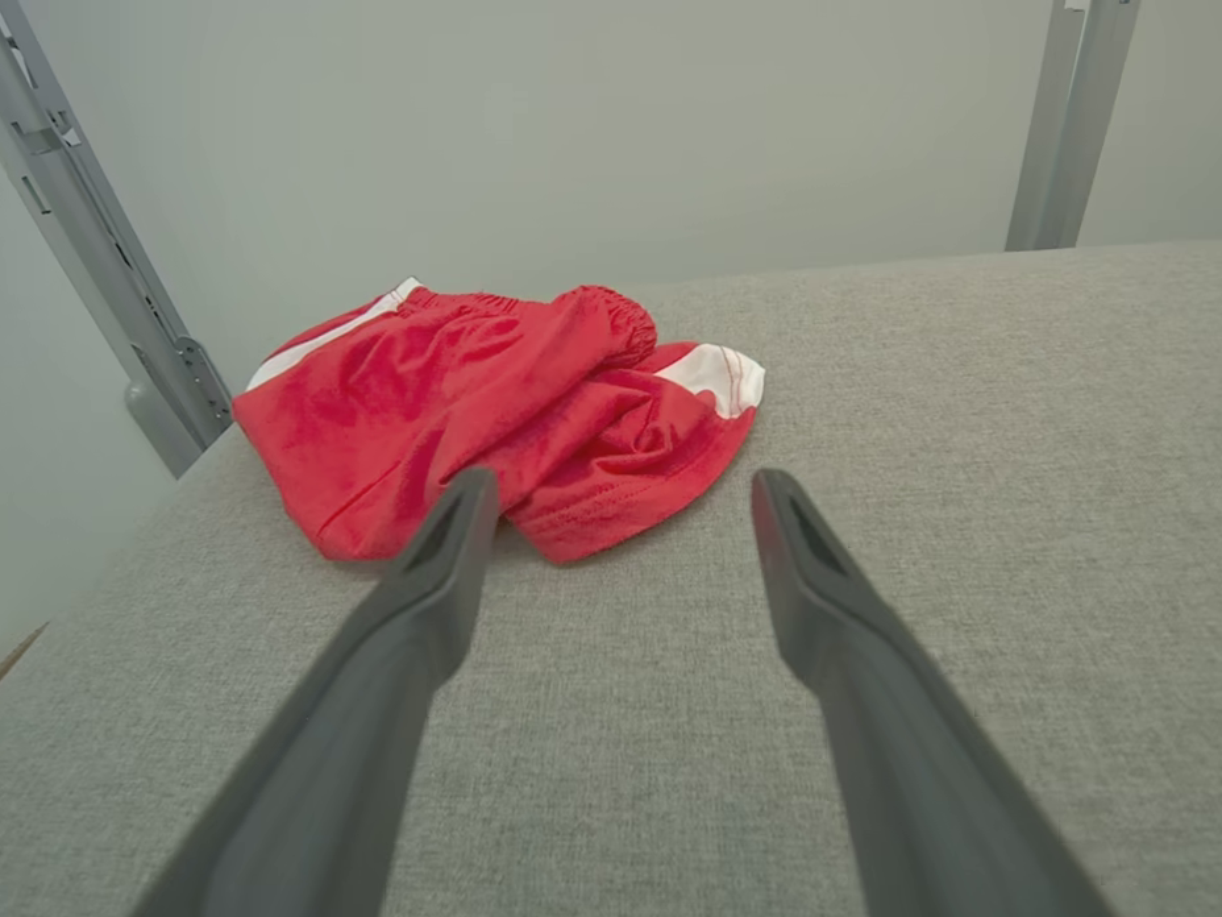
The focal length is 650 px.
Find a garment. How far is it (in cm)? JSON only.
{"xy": [557, 419], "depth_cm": 22.8}
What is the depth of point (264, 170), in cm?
67.9
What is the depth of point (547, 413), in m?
0.228
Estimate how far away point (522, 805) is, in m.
0.162
